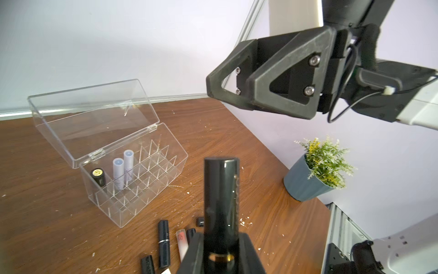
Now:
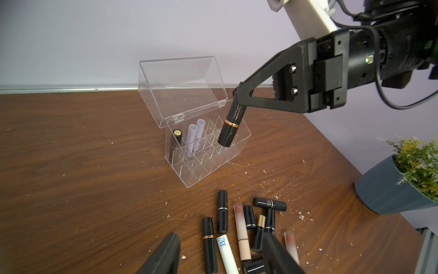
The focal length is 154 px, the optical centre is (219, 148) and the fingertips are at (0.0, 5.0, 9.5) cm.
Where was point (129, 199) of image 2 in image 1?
[38, 266]
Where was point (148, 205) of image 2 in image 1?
[67, 264]
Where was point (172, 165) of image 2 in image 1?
[98, 205]
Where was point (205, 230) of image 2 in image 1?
[144, 271]
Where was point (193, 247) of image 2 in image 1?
out of view
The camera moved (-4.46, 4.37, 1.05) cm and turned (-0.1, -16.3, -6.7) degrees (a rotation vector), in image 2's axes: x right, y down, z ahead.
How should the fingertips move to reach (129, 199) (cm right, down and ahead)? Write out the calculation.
Match in image 1: (38, 266)
Lens distortion: small, but non-square pixels can throw off triangulation
Depth by eye ≈ 27.4 cm
Right of the camera ≈ -16.0 cm
Down from the camera ≈ 8.4 cm
Offset = (right, down, depth) − fingertips = (-16.0, 8.4, 27.4) − (0.0, 5.0, 9.5) = (-16.0, 3.4, 17.9) cm
Would closing now pinch that exact spot? no
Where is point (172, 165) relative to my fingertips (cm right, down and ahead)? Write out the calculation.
Match in image 1: (98, 205)
Lens distortion: small, but non-square pixels can throw off triangulation
Depth by eye ≈ 32.9 cm
Right of the camera ≈ -10.1 cm
Down from the camera ≈ 3.3 cm
Offset = (right, down, depth) − fingertips = (-10.1, 3.3, 32.9) − (0.0, 5.0, 9.5) = (-10.1, -1.7, 23.4) cm
Would closing now pinch that exact spot? no
